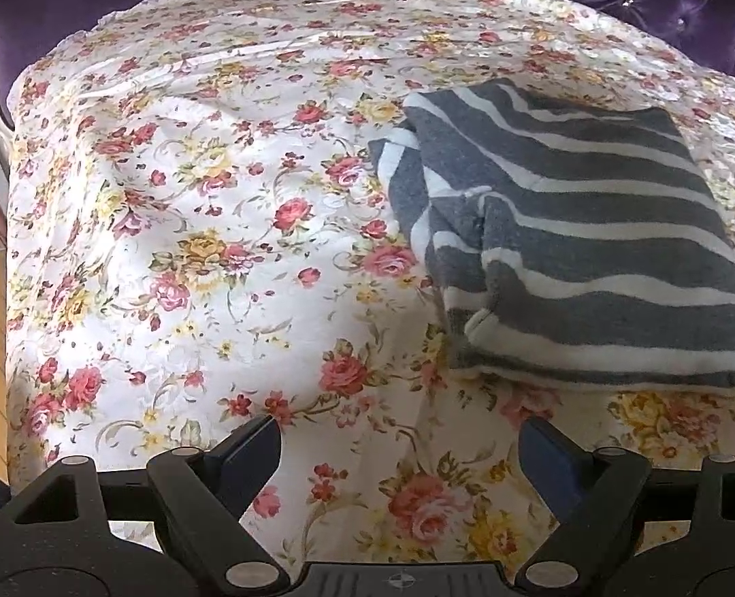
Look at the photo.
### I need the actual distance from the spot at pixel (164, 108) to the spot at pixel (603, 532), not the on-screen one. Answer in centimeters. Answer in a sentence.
Going straight from the spot at pixel (164, 108) to the spot at pixel (603, 532) covers 43.6 cm.

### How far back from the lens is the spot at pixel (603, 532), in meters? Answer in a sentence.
The distance from the camera to the spot at pixel (603, 532) is 0.067 m.

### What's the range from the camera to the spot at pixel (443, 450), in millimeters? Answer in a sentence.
In camera coordinates, the spot at pixel (443, 450) has a depth of 195 mm.

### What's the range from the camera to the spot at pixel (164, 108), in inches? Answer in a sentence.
The spot at pixel (164, 108) sits 15.4 in from the camera.

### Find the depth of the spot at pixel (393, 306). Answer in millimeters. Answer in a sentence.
The camera sees the spot at pixel (393, 306) at a depth of 248 mm.

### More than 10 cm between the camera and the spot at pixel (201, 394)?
yes

